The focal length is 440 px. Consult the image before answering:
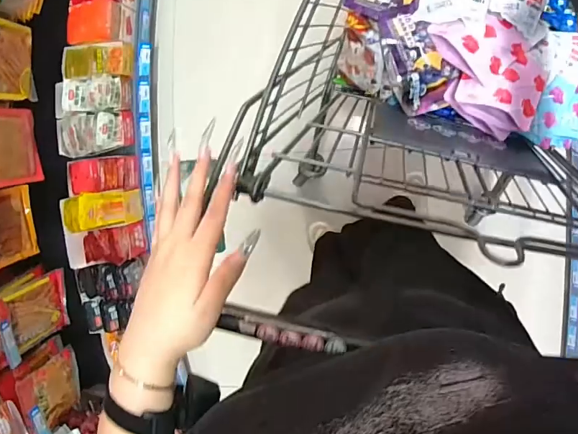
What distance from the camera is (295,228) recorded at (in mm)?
1318

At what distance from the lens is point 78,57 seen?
1180 millimetres

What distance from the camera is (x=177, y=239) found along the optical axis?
359 millimetres

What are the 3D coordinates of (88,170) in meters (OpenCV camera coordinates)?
(-0.601, -0.118, 1.204)

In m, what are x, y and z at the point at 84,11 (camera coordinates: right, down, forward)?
(-0.629, -0.541, 1.071)

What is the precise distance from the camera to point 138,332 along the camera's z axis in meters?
0.338

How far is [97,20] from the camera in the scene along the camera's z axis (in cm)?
108.6

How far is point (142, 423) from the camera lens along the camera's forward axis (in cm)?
33.0

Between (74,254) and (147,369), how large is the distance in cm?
96.7

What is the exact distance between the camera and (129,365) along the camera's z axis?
335 mm

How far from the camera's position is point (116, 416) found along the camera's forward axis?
0.336 meters

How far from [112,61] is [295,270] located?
2.788 ft

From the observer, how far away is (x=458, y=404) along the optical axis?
0.211 metres

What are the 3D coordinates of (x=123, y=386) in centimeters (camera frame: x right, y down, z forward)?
(-14.6, 13.7, 33.2)
